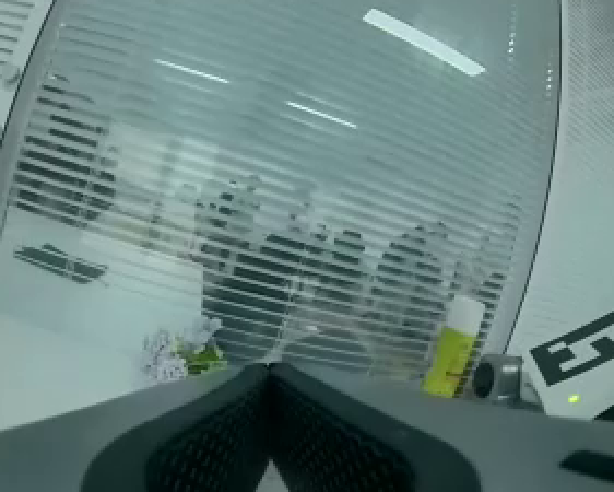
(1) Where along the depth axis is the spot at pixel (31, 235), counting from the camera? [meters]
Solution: 0.408 m
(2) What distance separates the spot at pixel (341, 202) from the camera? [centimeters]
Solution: 55.1 cm
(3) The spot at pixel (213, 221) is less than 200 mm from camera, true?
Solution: no
